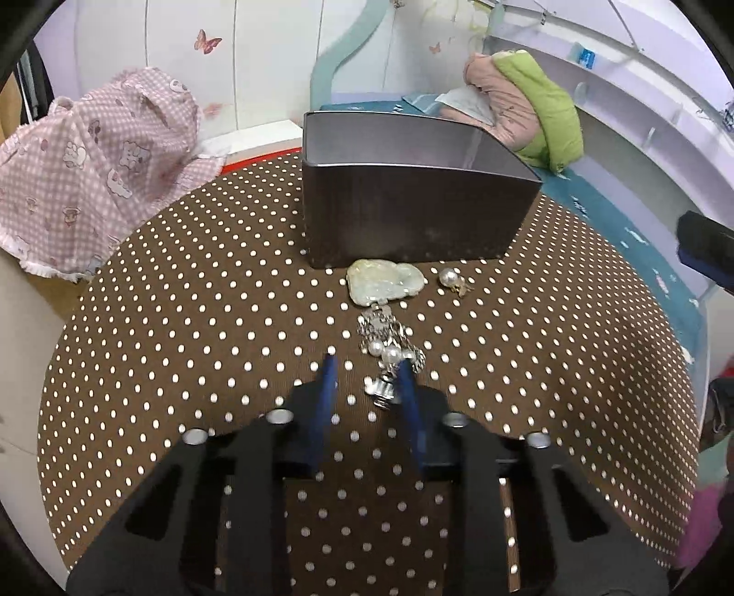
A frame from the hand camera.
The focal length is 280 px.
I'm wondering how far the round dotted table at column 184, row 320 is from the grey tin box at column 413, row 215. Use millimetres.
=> ~140 millimetres
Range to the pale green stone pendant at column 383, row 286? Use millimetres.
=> ~152 millimetres
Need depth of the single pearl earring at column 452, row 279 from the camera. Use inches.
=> ~6.4 inches
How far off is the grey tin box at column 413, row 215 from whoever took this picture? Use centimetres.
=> ~14.4 centimetres
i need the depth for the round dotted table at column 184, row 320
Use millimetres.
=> ~134 millimetres
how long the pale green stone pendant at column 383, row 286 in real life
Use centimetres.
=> ~4.3 centimetres
